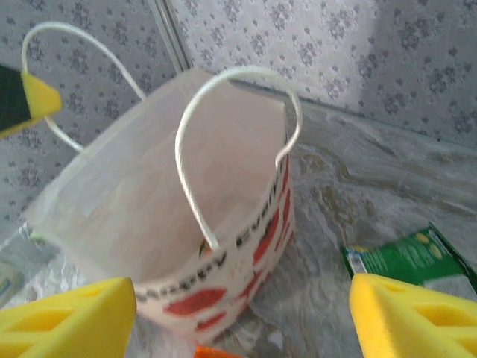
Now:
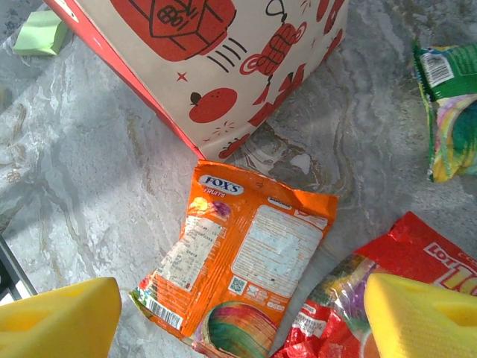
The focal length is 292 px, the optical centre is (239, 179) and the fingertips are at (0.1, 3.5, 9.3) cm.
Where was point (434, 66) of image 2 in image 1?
[356, 266]
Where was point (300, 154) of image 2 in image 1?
[274, 330]
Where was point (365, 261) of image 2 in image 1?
out of view
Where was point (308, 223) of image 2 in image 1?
out of view
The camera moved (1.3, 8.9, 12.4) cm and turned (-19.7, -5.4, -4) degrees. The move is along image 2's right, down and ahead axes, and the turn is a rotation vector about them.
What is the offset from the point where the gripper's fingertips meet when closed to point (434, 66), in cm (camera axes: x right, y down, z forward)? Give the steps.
Same point in image 1: (356, 266)
Lens distortion: small
Corrected for the turn = (356, 266) rotated by (19.7, 5.4, 4) degrees = (380, 173)
Parallax in y = 173 - 66 = 107 px
Pixels from centre = 173 - 179 = -6 px
Depth = (focal length * move down - pixels from centre * move ahead) / parallax = (292 * 8.9 - (-6) * 12.4) / 107 = (2598.8 - (-74.4)) / 107 = 2673.2 / 107 = 25.0 cm
Right of the camera ≈ 17.0 cm
Down from the camera ≈ -9.8 cm
From the fingertips = (right, down, depth) - fingertips = (17.0, -9.8, 25.0) - (0.1, 3.5, 9.3) = (16.9, -13.3, 15.7) cm
Between the fingers? no
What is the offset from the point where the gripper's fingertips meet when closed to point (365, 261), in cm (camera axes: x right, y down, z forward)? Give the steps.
Same point in image 1: out of view, so can't triangulate
Depth by eye ≈ 21.1 cm
Right of the camera = (x - centre x) * depth / focal length = (365 - 239) * 21.1 / 292 = 9.1 cm
Down from the camera = (y - centre y) * depth / focal length = (261 - 179) * 21.1 / 292 = 5.9 cm
From the fingertips = (right, down, depth) - fingertips = (9.1, 5.9, 21.1) - (0.1, 3.5, 9.3) = (9.0, 2.4, 11.8) cm
Between the fingers? no
